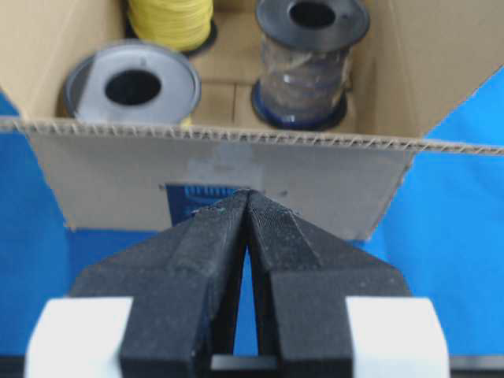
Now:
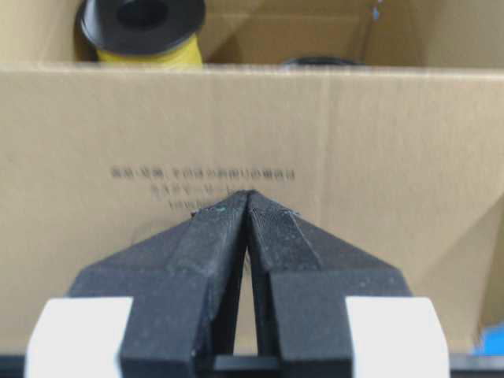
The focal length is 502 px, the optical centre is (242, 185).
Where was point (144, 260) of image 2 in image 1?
on the gripper
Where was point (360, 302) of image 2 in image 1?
on the gripper
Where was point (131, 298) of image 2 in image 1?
on the gripper
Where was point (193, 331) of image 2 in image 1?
on the gripper
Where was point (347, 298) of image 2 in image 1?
on the gripper
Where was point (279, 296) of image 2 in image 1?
on the gripper
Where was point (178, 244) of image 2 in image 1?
on the gripper
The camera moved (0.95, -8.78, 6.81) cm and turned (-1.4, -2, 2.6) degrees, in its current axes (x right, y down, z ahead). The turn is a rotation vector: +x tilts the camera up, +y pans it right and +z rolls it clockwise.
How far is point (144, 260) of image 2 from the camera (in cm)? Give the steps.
Match in image 1: it moves with the camera, so can't triangulate
Estimated depth ~ 8.5 cm
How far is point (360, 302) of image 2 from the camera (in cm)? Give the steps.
Match in image 1: it moves with the camera, so can't triangulate
Estimated depth ~ 7.1 cm
